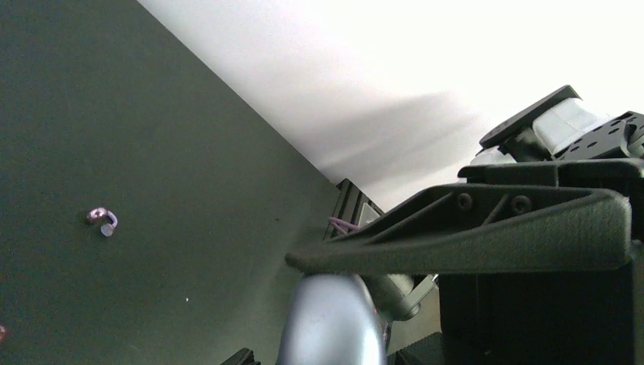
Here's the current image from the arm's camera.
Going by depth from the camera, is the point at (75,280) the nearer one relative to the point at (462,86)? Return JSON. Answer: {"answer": true}
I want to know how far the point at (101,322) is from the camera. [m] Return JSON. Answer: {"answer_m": 0.276}
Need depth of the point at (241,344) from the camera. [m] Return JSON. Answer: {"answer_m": 0.348}
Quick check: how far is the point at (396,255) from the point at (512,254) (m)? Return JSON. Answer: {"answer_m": 0.031}
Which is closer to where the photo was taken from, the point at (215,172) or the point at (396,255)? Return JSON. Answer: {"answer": "point at (396,255)"}
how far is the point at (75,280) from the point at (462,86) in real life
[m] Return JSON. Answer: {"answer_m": 0.594}
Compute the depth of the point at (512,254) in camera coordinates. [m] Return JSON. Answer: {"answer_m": 0.091}
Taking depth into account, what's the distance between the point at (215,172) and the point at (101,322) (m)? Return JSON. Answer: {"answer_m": 0.235}
